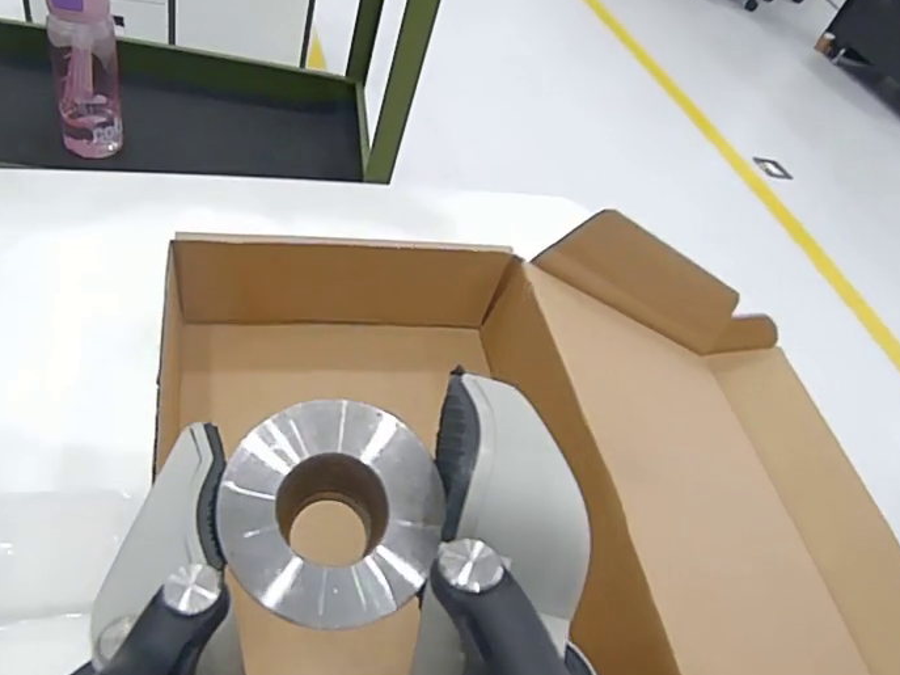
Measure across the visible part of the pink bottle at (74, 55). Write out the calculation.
Physical size ≈ 7.6 cm
Endpoints: (51, 59), (117, 50)
Apparent size = √((117 − 51)² + (59 − 50)²) = 67 px
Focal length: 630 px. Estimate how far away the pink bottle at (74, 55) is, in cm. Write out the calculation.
Depth = focal length × physical size / apparent size = 630 × 7.6 / 67 = 71.5 cm
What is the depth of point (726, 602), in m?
0.298
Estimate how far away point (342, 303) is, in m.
0.411
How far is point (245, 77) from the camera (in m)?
0.917
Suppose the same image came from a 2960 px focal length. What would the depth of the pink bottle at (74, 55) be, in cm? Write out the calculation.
Depth = focal length × physical size / apparent size = 2960 × 7.6 / 67 = 335.8 cm
